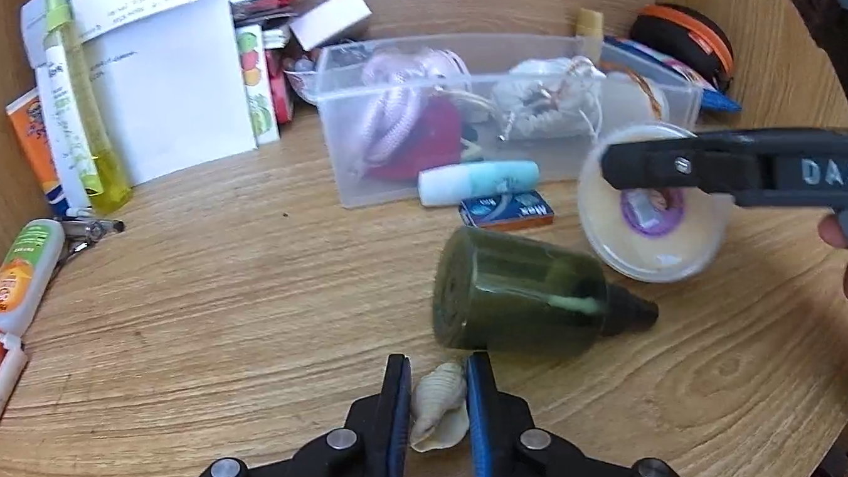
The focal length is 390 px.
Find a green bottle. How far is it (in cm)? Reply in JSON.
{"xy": [505, 294], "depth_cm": 11.0}
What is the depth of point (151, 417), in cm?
11.9
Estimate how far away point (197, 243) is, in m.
0.205
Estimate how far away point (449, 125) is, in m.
0.199
